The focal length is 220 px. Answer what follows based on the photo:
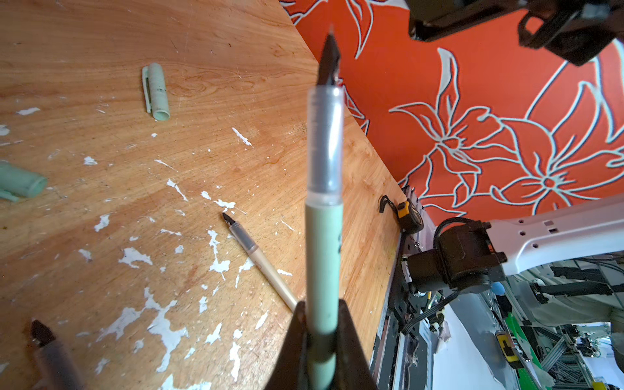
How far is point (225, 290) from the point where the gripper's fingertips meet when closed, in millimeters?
122

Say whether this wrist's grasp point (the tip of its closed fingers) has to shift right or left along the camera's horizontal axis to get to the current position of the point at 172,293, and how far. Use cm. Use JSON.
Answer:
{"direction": "left", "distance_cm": 10.4}

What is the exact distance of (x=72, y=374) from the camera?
0.375 ft

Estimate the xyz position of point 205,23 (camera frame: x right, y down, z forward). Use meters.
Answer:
(-0.160, -0.220, 0.314)

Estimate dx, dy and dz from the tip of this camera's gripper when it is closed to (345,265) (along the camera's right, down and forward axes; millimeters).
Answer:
(40, 50, 210)

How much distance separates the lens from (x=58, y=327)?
0.389 ft

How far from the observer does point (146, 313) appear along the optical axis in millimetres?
145

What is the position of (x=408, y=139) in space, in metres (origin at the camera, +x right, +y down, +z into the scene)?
(0.259, -0.128, 0.622)

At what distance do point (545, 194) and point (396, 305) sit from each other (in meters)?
0.501

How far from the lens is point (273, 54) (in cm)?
41.5

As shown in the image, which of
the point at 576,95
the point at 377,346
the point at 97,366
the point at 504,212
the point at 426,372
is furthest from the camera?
the point at 504,212

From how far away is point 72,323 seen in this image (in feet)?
0.402

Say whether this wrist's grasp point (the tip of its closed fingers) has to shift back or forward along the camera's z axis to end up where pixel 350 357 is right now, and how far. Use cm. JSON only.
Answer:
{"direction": "back", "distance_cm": 3.6}

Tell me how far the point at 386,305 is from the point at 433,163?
1.409 ft

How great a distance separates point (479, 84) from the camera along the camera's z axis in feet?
1.669

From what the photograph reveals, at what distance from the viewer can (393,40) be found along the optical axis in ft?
1.801

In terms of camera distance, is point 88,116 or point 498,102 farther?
point 498,102

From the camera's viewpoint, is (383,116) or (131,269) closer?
(131,269)

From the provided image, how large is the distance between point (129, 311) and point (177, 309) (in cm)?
2.7

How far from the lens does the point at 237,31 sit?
362mm

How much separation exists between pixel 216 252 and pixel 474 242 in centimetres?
35.1

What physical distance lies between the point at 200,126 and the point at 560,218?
45.7 centimetres

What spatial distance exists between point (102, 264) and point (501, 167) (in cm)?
73.6

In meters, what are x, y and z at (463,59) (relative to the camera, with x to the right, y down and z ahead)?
(0.337, -0.276, 0.504)

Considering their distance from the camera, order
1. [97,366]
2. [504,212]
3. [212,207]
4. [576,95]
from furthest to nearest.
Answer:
[504,212]
[576,95]
[212,207]
[97,366]

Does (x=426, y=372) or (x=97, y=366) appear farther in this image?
(x=426, y=372)

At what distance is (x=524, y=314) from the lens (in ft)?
3.366
